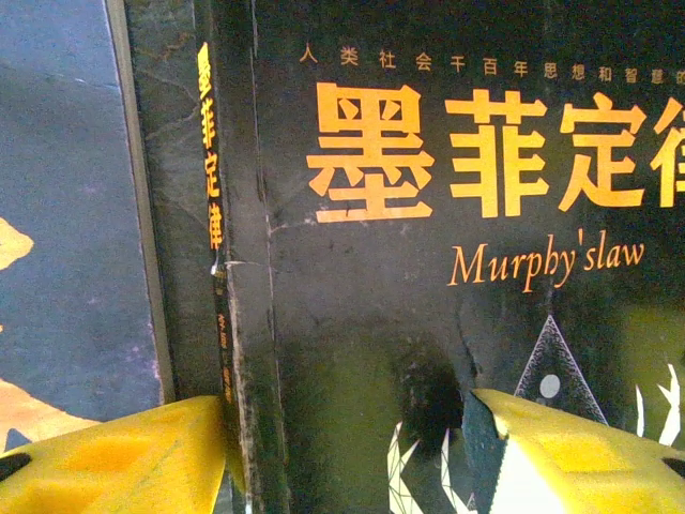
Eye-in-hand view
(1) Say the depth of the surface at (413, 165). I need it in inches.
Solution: About 3.6 in.
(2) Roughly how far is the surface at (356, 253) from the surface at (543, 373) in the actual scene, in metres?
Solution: Somewhere around 0.061 m.
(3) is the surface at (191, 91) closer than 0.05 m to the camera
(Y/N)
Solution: N.
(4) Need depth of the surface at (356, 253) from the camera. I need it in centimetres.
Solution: Its depth is about 8.8 cm.
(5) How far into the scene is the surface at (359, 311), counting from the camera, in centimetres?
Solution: It's 8.8 cm away.
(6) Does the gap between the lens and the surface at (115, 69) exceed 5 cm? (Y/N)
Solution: Y.
